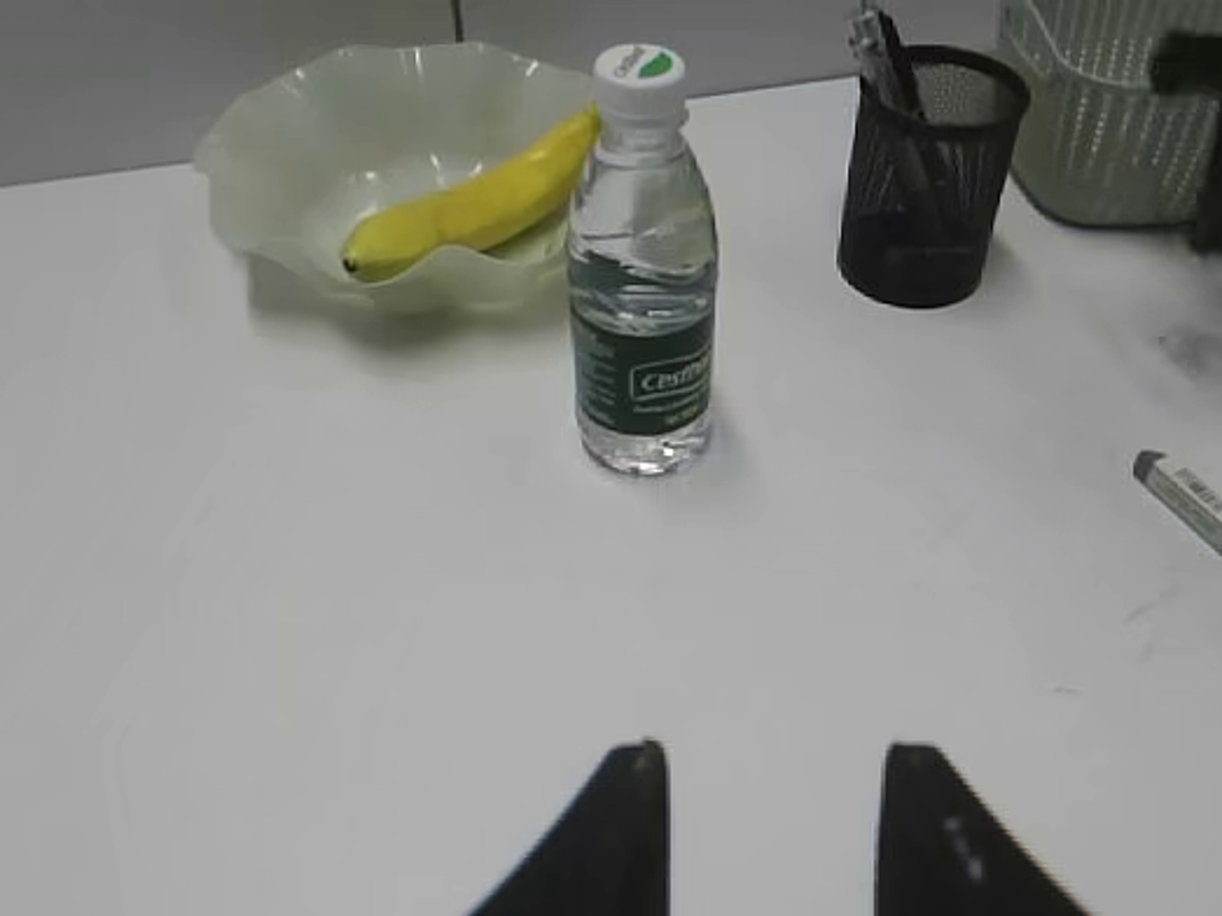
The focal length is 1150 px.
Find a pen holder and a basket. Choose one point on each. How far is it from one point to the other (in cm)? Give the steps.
Pen holder: at (928, 197), depth ≈ 54.6 cm
Basket: at (1087, 129), depth ≈ 60.0 cm
Difference in the image plane ≈ 10.3 cm
Depth difference = 60.0 − 54.6 = 5.4 cm
Straight-line distance = √(difference in the image plane² + depth difference²) = √(10.3² + 5.4²) = 11.6 cm
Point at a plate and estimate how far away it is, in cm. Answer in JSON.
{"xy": [283, 129], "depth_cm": 59.2}
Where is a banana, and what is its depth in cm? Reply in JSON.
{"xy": [470, 209], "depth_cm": 56.1}
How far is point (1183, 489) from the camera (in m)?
0.49
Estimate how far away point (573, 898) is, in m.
0.09
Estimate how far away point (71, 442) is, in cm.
49.2
